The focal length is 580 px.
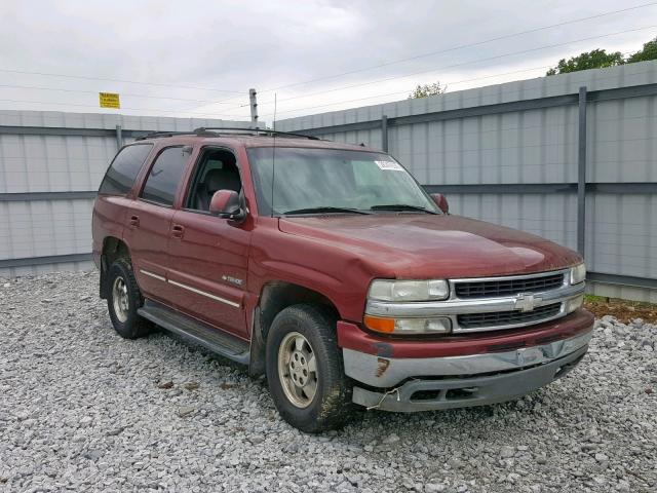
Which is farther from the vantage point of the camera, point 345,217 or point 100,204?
point 100,204

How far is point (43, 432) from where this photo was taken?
3812 mm

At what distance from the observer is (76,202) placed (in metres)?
10.4

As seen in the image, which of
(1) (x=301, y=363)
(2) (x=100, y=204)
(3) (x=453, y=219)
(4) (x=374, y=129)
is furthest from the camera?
(4) (x=374, y=129)

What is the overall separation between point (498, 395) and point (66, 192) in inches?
361

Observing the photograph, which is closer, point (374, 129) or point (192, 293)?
point (192, 293)

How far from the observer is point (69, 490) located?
10.2 feet

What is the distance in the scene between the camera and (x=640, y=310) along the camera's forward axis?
682cm

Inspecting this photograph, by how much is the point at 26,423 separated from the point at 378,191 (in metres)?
3.05

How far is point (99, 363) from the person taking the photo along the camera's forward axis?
17.3 feet

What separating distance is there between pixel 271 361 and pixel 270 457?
25.0 inches

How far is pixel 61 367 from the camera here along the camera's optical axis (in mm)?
5195

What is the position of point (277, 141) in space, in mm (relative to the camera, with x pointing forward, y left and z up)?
(4738, 417, 864)

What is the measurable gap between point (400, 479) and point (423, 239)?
4.49 feet

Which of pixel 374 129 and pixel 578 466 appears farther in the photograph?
pixel 374 129

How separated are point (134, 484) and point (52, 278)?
753 cm

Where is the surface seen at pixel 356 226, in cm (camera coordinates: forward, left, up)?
(378, -18, 13)

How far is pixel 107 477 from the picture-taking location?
3.22m

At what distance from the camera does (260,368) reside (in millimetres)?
4043

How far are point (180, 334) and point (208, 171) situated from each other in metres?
1.38

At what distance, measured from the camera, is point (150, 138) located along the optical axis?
238 inches

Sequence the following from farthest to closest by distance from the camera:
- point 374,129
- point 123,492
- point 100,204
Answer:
point 374,129
point 100,204
point 123,492

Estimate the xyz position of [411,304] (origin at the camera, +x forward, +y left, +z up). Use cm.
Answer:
(309, -44, -31)
